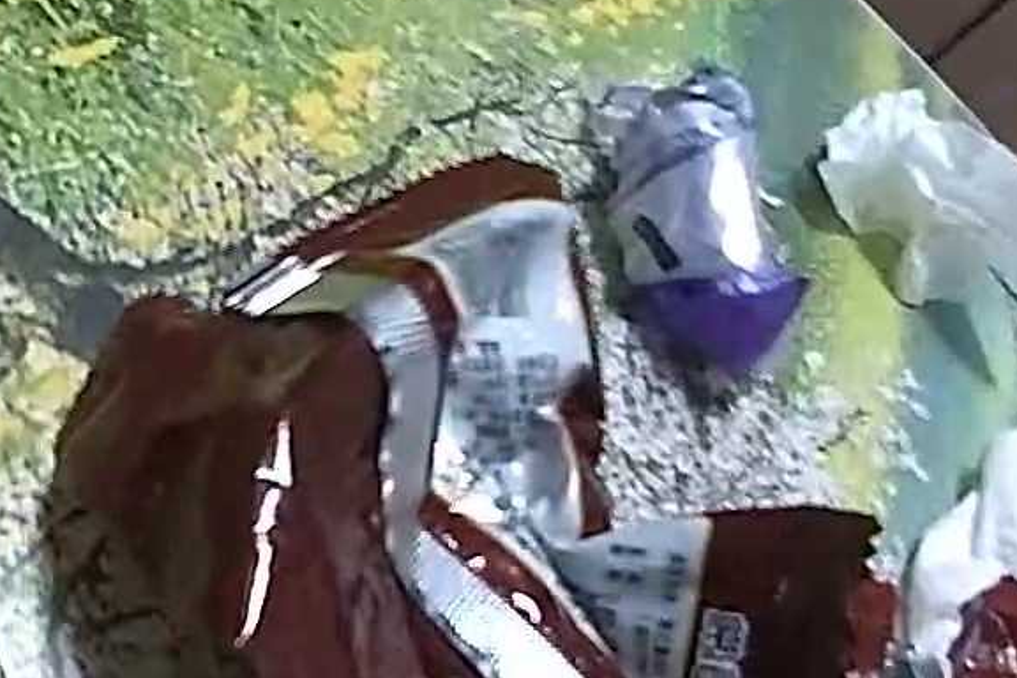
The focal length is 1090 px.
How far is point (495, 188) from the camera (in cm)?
15.4
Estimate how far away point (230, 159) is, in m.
0.173
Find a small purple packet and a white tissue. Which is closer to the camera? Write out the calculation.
Small purple packet: pixel (703, 276), depth ≈ 20.1 cm
White tissue: pixel (919, 179), depth ≈ 27.3 cm
Compare the depths: 20.1 < 27.3
Closer to the camera: small purple packet
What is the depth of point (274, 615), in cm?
10.5
